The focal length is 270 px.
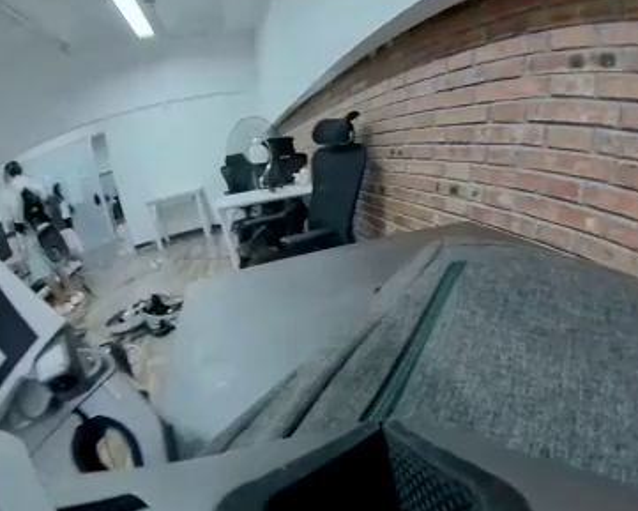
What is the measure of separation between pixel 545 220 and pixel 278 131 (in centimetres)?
342.9

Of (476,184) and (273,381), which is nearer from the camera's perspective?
(273,381)

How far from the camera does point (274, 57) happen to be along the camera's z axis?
2483 mm

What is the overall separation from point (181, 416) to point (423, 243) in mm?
580

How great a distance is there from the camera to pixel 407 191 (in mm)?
1076

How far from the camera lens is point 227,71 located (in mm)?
3575

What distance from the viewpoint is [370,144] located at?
1.305 metres

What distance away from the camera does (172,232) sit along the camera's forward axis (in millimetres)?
4241

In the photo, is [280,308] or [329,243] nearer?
[280,308]

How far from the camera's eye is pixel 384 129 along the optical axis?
1154 mm

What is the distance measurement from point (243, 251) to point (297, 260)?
119.2 cm

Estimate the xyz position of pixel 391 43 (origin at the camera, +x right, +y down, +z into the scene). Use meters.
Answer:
(0.251, -0.892, 0.952)

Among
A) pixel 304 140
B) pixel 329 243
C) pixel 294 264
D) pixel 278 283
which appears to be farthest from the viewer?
pixel 304 140

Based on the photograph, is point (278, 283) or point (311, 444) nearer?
point (311, 444)

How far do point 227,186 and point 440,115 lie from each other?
3.589 m

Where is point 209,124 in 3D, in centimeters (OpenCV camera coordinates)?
(-162.4, -188.3, 377.5)

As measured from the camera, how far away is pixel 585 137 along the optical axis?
0.367 meters

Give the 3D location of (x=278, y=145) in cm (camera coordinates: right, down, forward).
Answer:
(-34.0, -86.9, 213.5)

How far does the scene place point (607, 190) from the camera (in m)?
0.343

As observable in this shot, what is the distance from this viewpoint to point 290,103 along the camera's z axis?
2159mm

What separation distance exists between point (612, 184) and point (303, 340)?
646mm

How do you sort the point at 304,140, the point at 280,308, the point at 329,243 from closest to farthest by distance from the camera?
the point at 280,308
the point at 329,243
the point at 304,140

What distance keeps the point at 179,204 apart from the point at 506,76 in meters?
4.474
